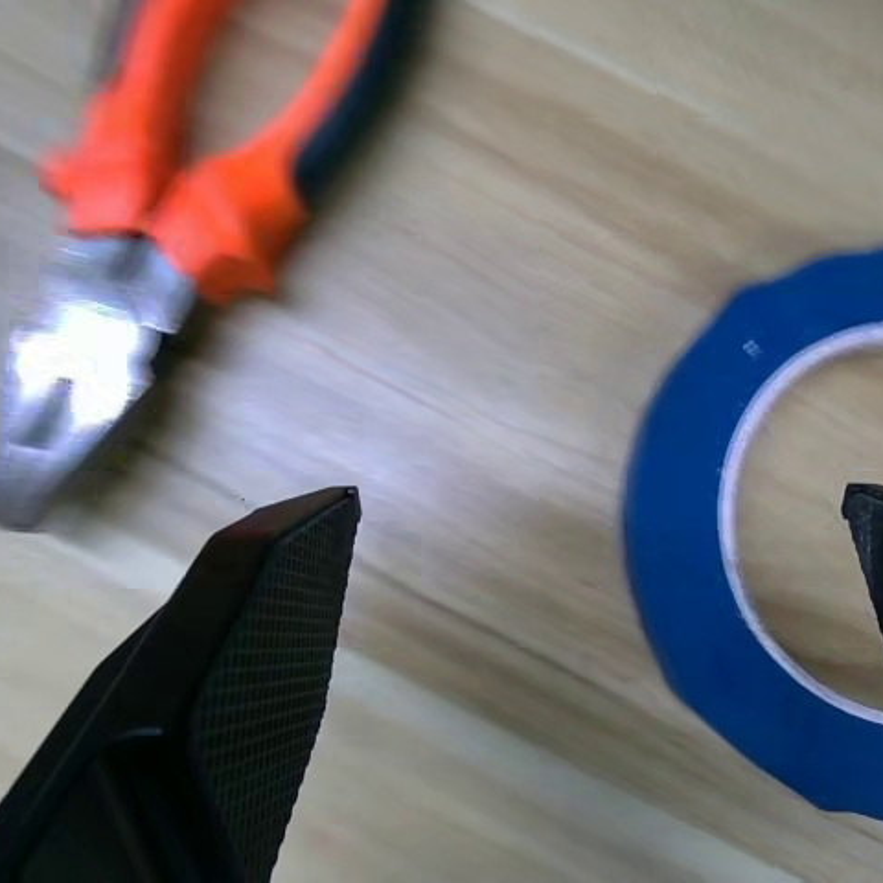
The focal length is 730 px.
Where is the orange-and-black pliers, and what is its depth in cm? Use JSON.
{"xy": [168, 238], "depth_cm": 14.0}
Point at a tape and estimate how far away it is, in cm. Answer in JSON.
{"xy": [696, 593], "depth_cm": 15.1}
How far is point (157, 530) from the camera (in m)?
0.14
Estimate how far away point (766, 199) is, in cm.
16.6
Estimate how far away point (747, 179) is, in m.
0.17
